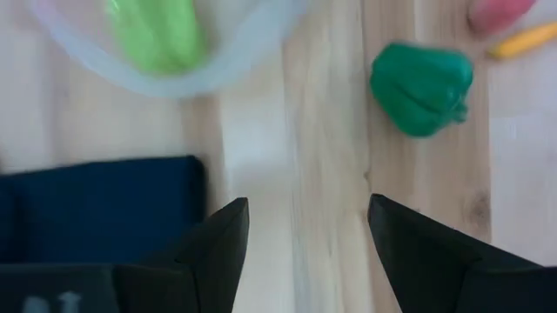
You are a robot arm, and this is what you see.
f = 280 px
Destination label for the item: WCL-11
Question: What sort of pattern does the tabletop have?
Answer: It has a light wood-grain pattern in planks of varying tone.

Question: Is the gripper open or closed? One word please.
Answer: Open

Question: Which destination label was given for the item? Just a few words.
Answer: WCL-11

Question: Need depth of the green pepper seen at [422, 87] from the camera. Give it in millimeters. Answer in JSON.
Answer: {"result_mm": 143}

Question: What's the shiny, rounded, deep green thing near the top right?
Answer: It looks like a green bell pepper, possibly a toy one.

